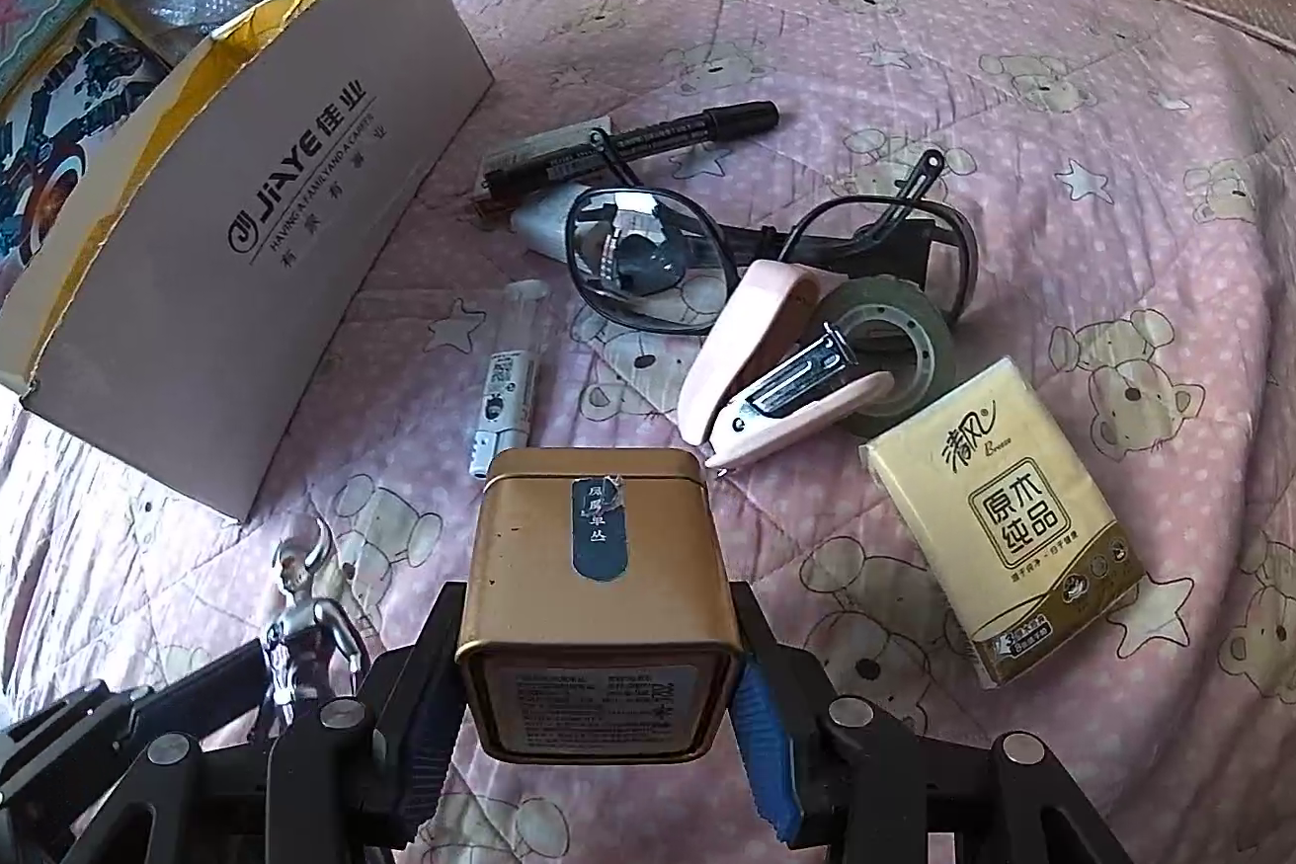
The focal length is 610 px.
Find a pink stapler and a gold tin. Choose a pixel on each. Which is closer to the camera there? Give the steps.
Pink stapler: pixel (754, 373), depth ≈ 16.3 cm
Gold tin: pixel (601, 551), depth ≈ 10.4 cm
Depths: 10.4 < 16.3
Closer: gold tin
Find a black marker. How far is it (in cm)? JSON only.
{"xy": [645, 146], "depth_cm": 23.3}
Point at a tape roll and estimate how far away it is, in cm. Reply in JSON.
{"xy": [892, 334], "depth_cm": 15.9}
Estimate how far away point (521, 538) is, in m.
0.106
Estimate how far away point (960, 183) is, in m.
0.199
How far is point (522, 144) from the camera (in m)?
0.267
